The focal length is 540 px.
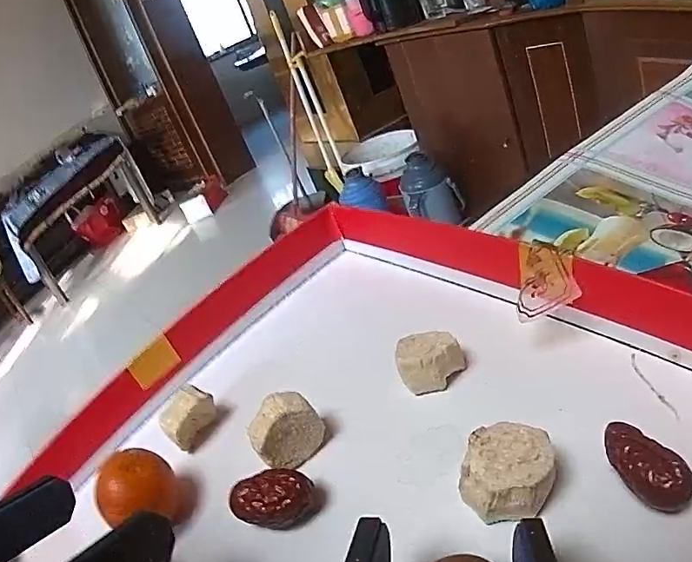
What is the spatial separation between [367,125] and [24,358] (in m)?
2.384

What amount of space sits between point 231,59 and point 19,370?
317.1 cm

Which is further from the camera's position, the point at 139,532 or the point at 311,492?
the point at 311,492

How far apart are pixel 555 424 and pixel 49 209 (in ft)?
11.540

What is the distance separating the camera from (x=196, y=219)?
3.286 meters

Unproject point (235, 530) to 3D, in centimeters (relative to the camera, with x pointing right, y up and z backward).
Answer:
(-4.1, -8.2, -16.7)

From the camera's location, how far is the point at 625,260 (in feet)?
0.737

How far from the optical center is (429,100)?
1.566m

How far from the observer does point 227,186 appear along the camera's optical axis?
3.622 m

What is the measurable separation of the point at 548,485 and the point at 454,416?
50 mm

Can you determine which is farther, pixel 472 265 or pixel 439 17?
pixel 439 17

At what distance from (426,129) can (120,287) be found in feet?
6.669

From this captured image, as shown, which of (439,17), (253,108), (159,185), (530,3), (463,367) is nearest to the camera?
(463,367)

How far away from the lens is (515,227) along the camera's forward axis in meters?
0.266

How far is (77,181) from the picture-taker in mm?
3124

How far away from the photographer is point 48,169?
11.326 ft

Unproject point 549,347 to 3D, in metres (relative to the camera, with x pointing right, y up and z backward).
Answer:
(0.074, -0.023, -0.183)

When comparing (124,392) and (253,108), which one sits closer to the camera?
(124,392)

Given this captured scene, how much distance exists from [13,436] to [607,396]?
2.615 metres

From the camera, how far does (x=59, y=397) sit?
7.026 ft

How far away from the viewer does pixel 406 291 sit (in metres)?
0.246

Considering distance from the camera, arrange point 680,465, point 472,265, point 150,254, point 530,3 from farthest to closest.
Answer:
point 150,254
point 530,3
point 472,265
point 680,465

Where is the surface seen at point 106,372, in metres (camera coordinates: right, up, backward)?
(-1.033, -0.333, -2.107)
